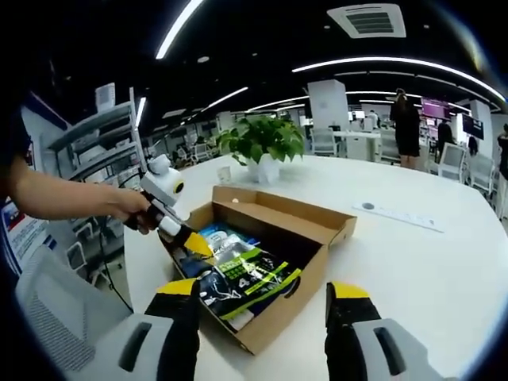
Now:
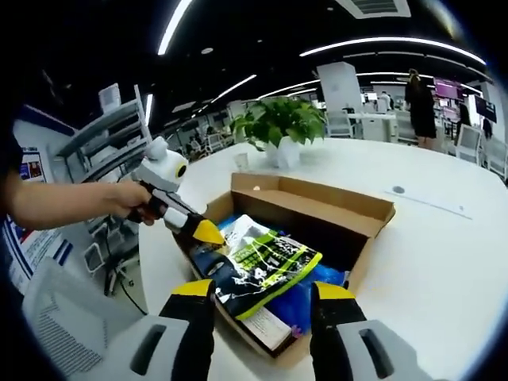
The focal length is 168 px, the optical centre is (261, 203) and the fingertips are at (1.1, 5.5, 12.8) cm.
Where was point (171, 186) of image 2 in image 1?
[169, 201]
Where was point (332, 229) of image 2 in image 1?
[293, 238]
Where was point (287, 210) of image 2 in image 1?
[260, 222]
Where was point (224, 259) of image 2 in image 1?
[211, 268]
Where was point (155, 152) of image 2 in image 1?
[158, 168]
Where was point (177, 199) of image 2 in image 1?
[172, 212]
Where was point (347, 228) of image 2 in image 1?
[306, 237]
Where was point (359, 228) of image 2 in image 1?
[316, 237]
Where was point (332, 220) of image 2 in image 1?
[295, 230]
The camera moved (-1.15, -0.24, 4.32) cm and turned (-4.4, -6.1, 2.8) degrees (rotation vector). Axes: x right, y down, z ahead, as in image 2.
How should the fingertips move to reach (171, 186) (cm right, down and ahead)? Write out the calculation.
Same point in image 1: (169, 201)
Lens distortion: too large to triangulate
Depth by eye ~ 24.8 cm
Right of the camera ~ -14.8 cm
Down from the camera ~ -2.8 cm
Offset = (right, down, depth) - fingertips = (-14.8, -2.8, 24.8) - (1.1, 5.5, 12.8) = (-15.9, -8.3, 12.0) cm
If I closed now, would that point be between the fingertips? no
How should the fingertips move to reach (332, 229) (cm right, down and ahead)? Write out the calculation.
Same point in image 1: (293, 238)
Lens distortion: too large to triangulate
Depth by eye ~ 19.1 cm
Right of the camera ~ 8.6 cm
Down from the camera ~ 3.1 cm
Offset = (right, down, depth) - fingertips = (8.6, 3.1, 19.1) - (1.1, 5.5, 12.8) = (7.5, -2.4, 6.3) cm
If I closed now, would that point be between the fingertips? no
